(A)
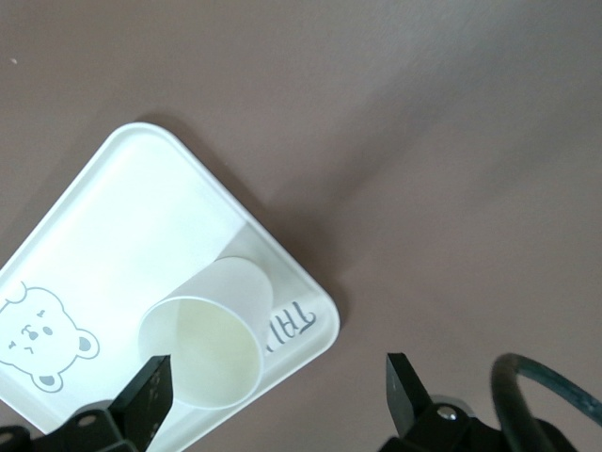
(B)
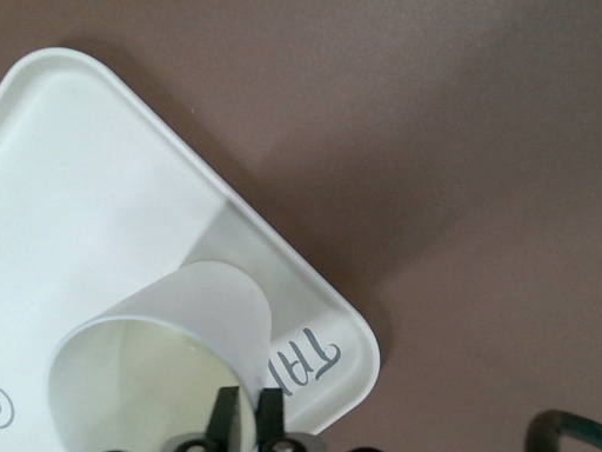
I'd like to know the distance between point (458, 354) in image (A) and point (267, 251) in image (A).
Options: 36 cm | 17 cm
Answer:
17 cm
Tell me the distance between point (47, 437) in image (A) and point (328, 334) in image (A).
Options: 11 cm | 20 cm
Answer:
20 cm
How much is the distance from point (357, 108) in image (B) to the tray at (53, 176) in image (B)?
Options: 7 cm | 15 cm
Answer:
15 cm
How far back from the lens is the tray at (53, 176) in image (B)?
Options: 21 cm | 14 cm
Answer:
21 cm
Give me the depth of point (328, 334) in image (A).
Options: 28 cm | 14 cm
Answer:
28 cm
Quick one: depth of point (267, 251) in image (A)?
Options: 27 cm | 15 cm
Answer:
27 cm
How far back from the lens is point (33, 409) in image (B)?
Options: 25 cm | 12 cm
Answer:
25 cm
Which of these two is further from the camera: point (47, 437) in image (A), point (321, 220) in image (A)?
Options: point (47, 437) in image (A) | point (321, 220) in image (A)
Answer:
point (321, 220) in image (A)
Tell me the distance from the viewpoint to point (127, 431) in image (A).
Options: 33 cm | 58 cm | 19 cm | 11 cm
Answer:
11 cm
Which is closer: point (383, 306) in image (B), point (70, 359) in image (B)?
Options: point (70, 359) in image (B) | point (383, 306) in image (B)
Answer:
point (70, 359) in image (B)
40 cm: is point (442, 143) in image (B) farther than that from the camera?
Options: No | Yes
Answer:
No
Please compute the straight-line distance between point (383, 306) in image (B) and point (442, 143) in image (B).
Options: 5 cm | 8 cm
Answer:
8 cm
